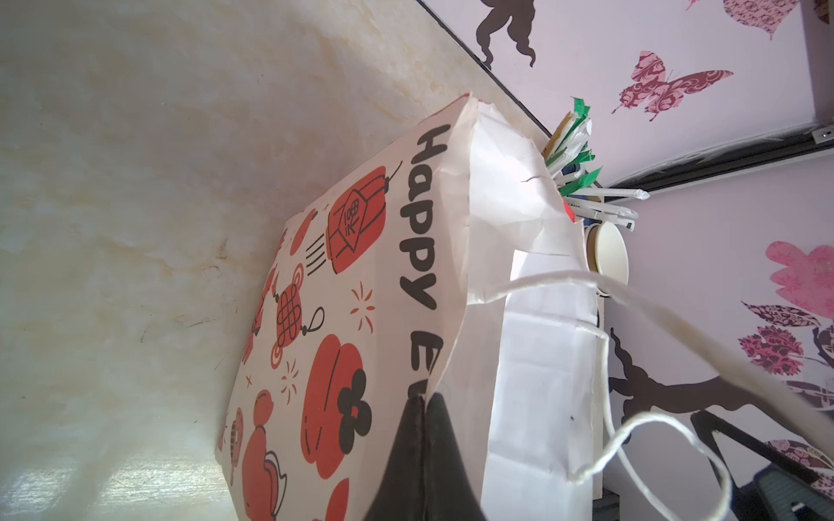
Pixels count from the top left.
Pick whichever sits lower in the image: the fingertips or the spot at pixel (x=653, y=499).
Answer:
In the image, the spot at pixel (x=653, y=499) appears lower than the fingertips.
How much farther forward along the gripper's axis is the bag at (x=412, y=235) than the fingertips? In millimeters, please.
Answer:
Still 47 millimeters.
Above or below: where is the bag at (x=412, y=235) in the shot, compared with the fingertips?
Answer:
In the shot, the bag at (x=412, y=235) is above the fingertips.
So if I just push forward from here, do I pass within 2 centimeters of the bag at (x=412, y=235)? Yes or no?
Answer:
no
